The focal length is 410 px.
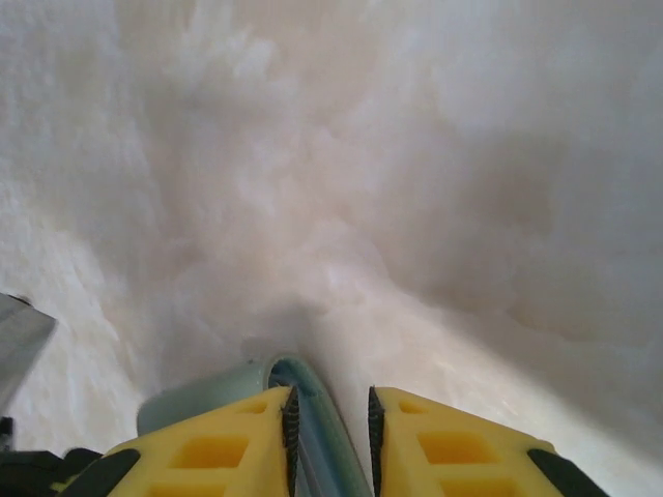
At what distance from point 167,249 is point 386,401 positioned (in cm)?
14.5

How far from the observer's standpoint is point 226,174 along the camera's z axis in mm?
163

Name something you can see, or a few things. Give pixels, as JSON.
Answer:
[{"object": "thin grey-teal sheet", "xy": [197, 404]}]

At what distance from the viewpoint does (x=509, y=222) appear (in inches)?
3.98

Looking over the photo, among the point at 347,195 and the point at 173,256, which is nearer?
the point at 347,195

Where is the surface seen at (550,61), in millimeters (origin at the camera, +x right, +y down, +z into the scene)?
(51, -44, 93)

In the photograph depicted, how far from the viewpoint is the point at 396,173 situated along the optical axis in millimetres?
119

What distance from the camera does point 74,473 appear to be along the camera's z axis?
13.9 cm

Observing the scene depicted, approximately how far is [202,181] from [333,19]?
84 millimetres

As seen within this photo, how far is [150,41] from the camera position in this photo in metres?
0.189

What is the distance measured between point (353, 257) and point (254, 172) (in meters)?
0.054

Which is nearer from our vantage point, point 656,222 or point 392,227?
point 656,222

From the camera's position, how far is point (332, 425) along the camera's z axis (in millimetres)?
135

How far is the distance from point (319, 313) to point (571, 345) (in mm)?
75

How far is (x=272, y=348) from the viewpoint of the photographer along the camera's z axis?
0.505 ft

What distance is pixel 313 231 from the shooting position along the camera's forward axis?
138 millimetres

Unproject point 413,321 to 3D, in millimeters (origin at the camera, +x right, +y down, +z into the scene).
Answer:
(24, 20, 118)

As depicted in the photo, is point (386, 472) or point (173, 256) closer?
point (386, 472)
